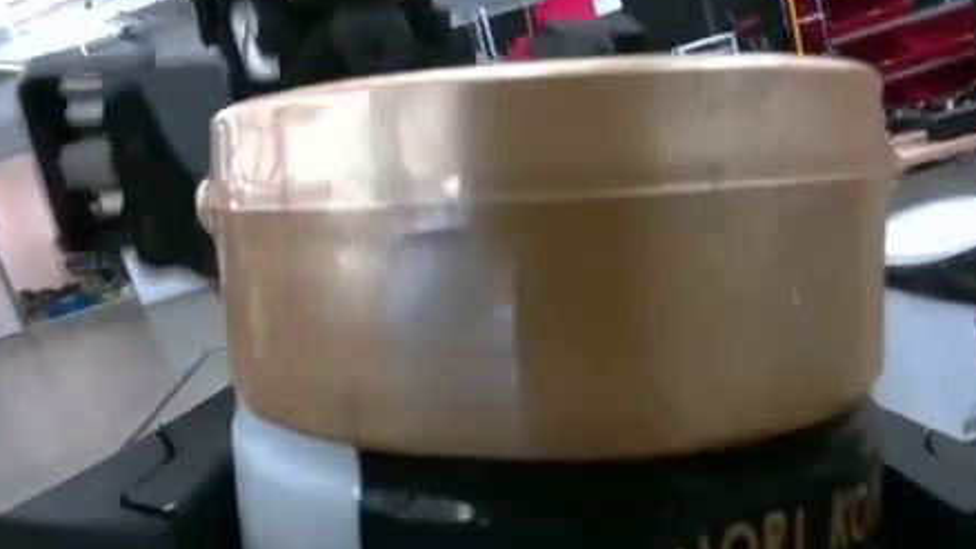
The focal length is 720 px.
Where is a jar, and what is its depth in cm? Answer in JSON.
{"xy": [552, 250], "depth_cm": 5.5}
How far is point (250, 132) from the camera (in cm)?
6.5
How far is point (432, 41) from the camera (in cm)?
24.0
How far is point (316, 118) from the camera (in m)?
0.060
